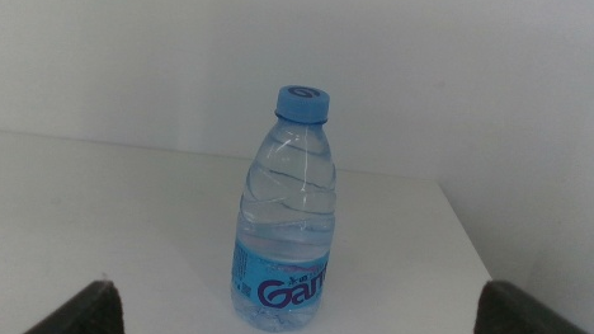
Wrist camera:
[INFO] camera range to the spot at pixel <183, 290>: 16.5 inches
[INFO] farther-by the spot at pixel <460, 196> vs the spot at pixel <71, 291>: 11.1 inches
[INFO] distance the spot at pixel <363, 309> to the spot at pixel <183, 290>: 5.3 inches
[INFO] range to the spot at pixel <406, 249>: 20.8 inches
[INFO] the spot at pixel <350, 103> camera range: 24.6 inches
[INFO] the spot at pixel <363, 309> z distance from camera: 17.1 inches
